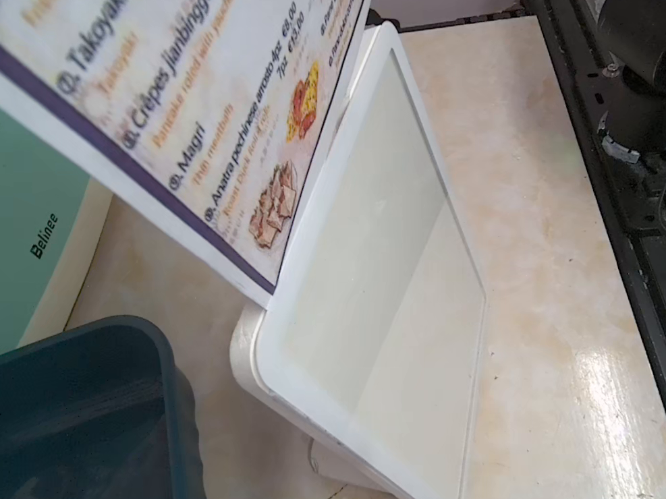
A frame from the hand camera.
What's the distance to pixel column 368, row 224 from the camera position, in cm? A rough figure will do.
About 20 centimeters
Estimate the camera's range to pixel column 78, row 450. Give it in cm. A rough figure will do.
About 35 centimeters
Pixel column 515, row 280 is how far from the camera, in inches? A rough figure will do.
About 14 inches
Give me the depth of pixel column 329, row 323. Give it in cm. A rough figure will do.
About 17 centimeters
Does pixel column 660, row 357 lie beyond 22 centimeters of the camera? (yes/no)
Yes
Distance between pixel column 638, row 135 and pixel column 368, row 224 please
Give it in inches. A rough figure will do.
About 12 inches
